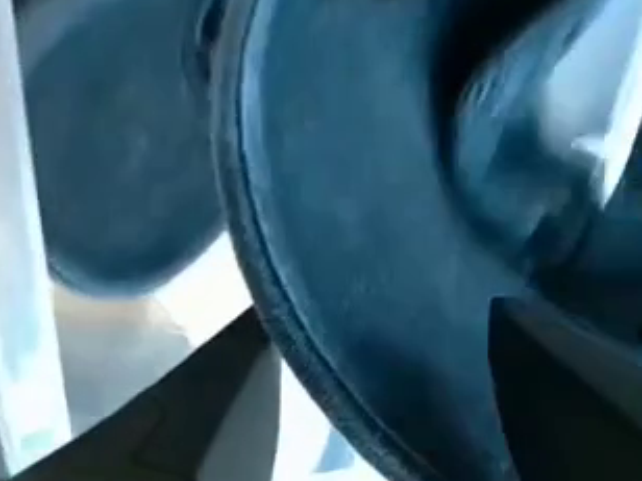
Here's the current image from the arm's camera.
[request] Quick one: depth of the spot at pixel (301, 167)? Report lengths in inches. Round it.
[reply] 4
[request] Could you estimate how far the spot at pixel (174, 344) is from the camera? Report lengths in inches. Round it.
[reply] 15
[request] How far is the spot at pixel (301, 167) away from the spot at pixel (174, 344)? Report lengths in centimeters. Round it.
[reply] 29
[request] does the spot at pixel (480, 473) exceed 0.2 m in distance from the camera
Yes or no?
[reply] No
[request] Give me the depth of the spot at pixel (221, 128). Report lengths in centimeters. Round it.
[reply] 10
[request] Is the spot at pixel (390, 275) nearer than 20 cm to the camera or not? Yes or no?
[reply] Yes
